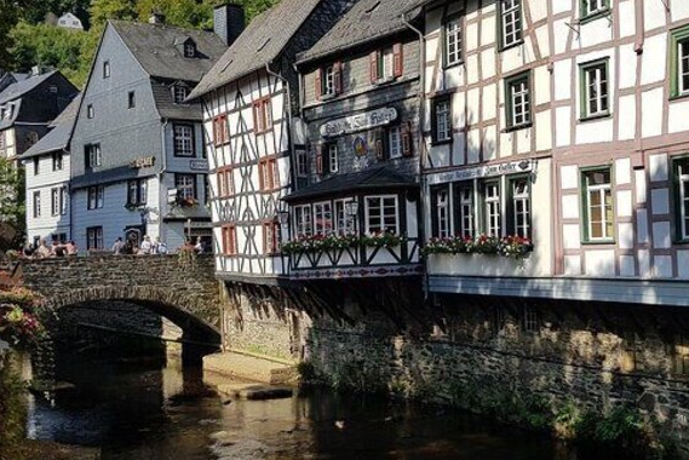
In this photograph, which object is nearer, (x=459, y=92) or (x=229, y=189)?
(x=459, y=92)

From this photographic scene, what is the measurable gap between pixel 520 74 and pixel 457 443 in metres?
8.22

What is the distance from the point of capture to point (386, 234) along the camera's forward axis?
24175 mm

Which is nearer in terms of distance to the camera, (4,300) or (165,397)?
(4,300)

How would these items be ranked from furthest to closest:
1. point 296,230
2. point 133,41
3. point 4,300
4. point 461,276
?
point 133,41 → point 296,230 → point 461,276 → point 4,300

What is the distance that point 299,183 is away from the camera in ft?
99.4

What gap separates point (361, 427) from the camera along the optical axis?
74.9 feet

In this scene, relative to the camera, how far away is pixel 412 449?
2021 centimetres

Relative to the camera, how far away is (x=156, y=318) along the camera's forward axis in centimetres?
4139

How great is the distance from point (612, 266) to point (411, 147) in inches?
331

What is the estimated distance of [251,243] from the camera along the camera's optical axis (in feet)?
109

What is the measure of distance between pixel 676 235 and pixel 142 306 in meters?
29.0

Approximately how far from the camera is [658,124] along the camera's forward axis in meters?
17.0

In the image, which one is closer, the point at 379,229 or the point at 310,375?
the point at 379,229

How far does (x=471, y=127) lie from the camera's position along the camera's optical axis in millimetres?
22399

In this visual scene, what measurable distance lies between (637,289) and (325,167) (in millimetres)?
13955

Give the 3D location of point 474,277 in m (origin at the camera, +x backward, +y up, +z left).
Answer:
(-22.13, -1.13, -3.06)

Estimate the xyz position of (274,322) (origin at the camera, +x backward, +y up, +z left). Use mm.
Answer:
(-32919, -3249, 2468)

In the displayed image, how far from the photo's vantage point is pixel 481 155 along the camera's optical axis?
2203 cm

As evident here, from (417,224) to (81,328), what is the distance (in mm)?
26197

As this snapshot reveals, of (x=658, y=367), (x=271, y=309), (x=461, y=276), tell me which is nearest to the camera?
(x=658, y=367)

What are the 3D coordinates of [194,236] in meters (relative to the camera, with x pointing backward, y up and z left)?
(-41.13, -0.29, 6.61)

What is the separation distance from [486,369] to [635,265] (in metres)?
6.33
